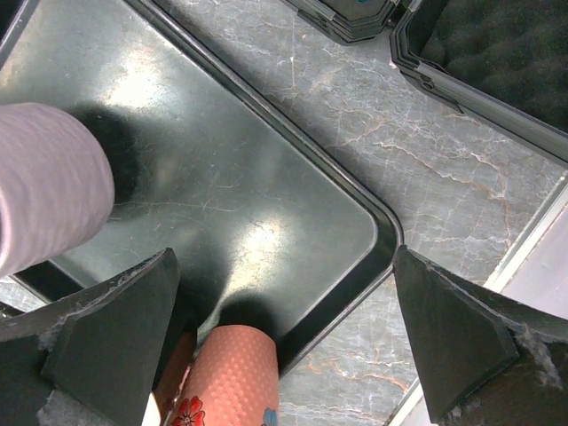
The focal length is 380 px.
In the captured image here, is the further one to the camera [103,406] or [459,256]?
[459,256]

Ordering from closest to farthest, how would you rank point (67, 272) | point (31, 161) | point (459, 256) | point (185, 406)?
point (31, 161), point (185, 406), point (459, 256), point (67, 272)

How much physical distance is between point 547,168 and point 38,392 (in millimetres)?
322

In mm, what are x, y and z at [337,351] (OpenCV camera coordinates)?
(47, 119, 330)

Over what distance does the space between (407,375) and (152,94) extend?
312 mm

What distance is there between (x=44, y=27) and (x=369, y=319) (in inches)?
13.16

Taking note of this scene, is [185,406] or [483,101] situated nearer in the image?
[483,101]

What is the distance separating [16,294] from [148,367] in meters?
0.30

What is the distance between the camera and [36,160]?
0.687 ft

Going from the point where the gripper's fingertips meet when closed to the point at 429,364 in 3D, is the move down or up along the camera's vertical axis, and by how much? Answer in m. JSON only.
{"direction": "down", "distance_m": 0.027}

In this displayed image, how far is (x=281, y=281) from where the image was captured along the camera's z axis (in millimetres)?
316

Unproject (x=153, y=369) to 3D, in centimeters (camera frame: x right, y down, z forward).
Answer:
(-4.1, 5.0, 12.2)

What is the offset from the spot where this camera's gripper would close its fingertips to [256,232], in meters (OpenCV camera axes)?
(-0.022, -0.002, 0.157)

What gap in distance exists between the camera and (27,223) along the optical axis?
20.2cm

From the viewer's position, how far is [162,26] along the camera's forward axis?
0.27m

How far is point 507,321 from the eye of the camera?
0.255 feet

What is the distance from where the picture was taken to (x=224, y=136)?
0.29 meters

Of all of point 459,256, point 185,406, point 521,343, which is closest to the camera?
point 521,343

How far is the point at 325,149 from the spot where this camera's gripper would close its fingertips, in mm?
131

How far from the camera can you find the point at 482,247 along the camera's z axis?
296 mm

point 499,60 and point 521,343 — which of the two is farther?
point 499,60

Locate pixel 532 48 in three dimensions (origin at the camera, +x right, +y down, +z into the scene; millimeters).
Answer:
(122, -81, 185)

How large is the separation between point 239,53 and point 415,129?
0.14 metres

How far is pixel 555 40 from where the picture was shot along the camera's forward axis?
180 millimetres

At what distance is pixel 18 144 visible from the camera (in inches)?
8.02

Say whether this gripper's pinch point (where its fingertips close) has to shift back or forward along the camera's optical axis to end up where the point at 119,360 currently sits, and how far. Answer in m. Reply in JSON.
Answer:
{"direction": "back", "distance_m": 0.052}

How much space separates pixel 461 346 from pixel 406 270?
0.04 m
